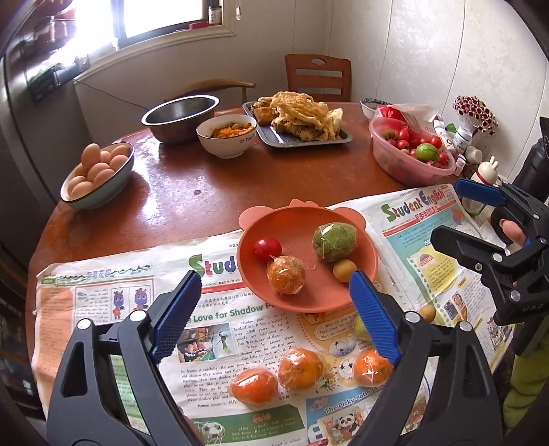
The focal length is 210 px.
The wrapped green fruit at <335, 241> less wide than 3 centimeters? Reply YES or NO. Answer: NO
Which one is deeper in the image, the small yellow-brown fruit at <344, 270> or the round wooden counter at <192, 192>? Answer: the round wooden counter
